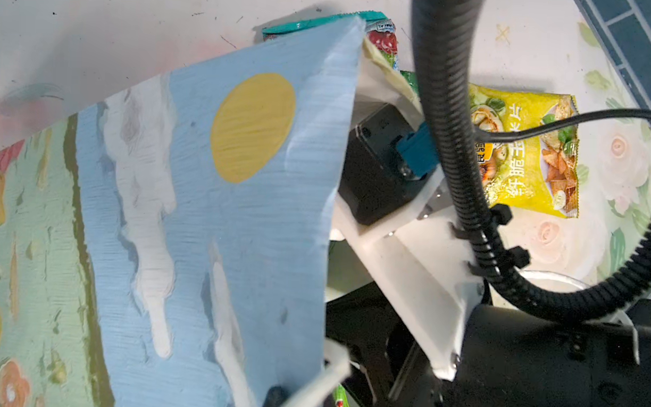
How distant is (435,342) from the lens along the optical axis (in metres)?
0.145

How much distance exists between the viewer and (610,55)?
1.767 feet

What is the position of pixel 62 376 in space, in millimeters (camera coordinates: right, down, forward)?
(-120, 74, 157)

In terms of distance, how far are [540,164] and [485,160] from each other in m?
0.061

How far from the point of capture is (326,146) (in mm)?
90

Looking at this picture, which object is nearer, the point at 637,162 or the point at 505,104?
the point at 505,104

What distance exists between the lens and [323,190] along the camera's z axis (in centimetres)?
8.9

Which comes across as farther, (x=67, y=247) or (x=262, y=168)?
(x=67, y=247)

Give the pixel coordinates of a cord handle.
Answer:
(312,385)

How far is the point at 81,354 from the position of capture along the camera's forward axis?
0.149 m

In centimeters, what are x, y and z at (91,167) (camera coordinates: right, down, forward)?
(-10.6, -1.5, 15.3)

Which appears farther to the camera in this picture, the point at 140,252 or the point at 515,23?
the point at 515,23

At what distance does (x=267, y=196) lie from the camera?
0.315 feet

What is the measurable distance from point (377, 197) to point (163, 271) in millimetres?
82

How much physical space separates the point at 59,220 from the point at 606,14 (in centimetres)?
66.9

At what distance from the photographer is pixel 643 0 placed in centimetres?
47.7

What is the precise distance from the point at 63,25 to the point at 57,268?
0.238 meters

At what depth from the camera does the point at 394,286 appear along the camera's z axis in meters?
0.138
